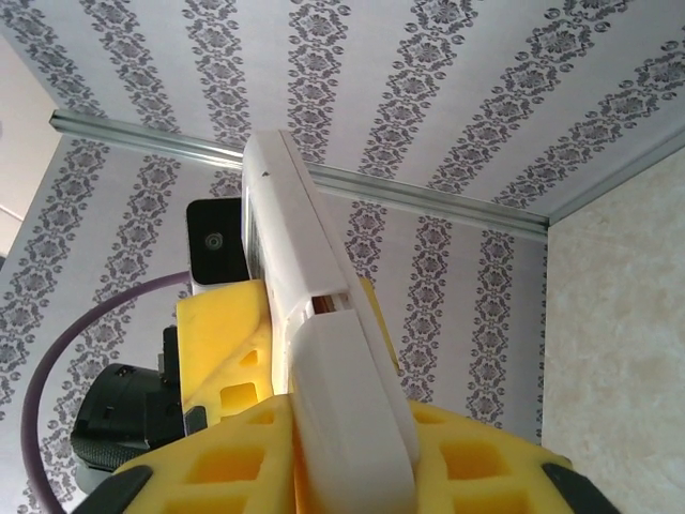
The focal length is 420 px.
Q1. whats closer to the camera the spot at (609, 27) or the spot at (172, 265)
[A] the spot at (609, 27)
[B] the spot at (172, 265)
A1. A

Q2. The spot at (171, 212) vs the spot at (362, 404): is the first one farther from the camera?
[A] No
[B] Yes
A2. B

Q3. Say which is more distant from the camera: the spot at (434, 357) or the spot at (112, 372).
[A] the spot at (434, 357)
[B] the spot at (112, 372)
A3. A

